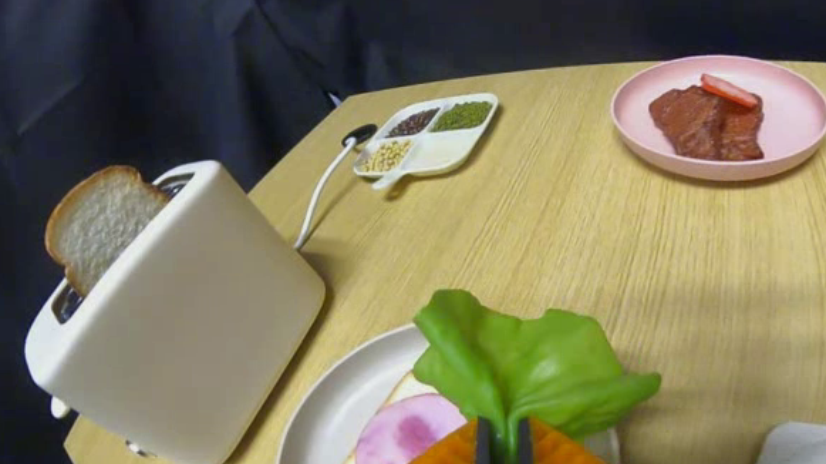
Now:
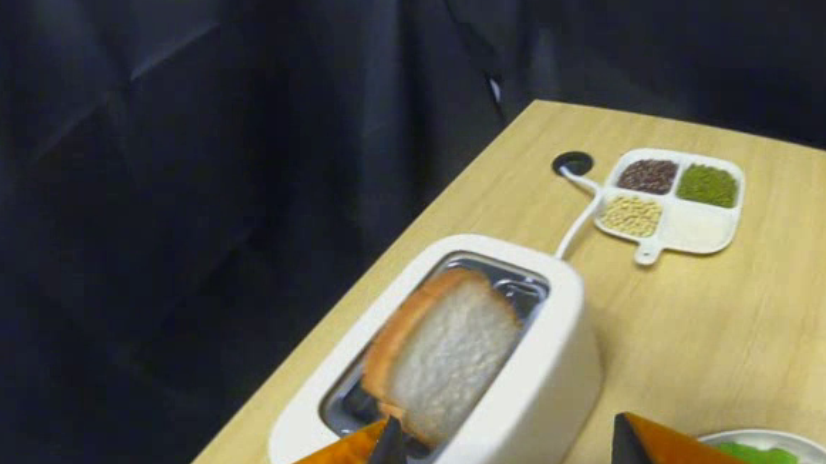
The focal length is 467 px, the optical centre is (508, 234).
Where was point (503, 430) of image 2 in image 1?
[120, 275]
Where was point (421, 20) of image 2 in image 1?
[254, 49]
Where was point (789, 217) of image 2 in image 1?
[547, 122]
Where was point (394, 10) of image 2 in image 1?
[232, 45]
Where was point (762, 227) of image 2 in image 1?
[515, 137]
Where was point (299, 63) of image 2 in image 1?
[156, 103]
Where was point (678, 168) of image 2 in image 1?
[440, 110]
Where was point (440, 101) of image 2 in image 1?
[286, 122]
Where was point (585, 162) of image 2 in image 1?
[368, 131]
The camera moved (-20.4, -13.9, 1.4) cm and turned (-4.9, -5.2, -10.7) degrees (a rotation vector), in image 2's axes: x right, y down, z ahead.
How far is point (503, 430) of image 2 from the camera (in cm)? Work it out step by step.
In image 1: (120, 275)
Lens distortion: too large to triangulate
Depth by eye ≈ 20.7 cm
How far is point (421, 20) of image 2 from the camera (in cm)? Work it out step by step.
In image 1: (254, 49)
Lens distortion: too large to triangulate
Depth by eye ≈ 81.5 cm
